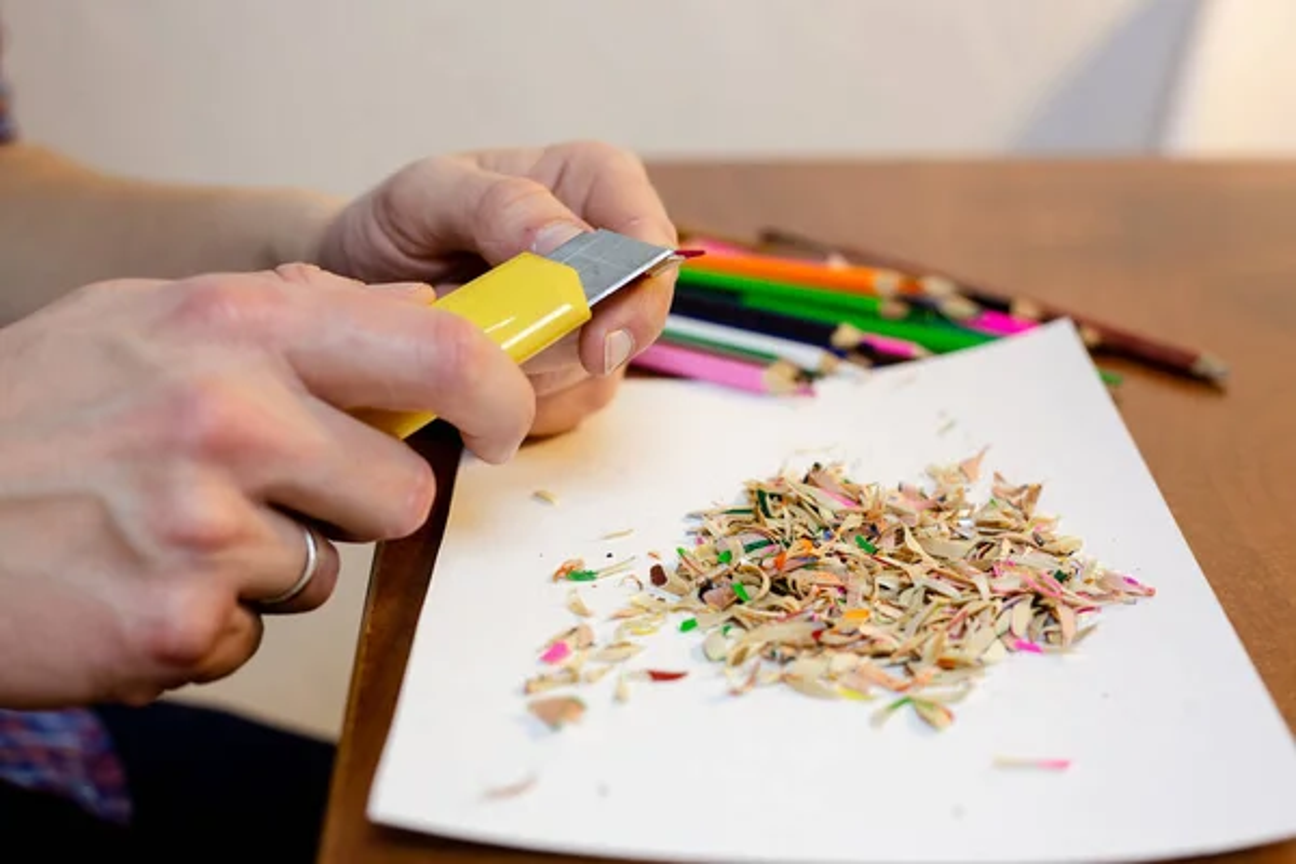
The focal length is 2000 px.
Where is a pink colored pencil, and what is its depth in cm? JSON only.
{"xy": [720, 370], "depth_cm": 64.3}
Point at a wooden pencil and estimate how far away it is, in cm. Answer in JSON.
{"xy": [1024, 309], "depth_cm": 68.2}
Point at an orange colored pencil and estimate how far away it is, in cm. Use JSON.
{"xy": [811, 273], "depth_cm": 69.7}
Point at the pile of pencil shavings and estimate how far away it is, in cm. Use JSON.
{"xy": [854, 595], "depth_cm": 52.9}
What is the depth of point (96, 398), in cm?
51.1
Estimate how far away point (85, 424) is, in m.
0.509
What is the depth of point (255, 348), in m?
0.505
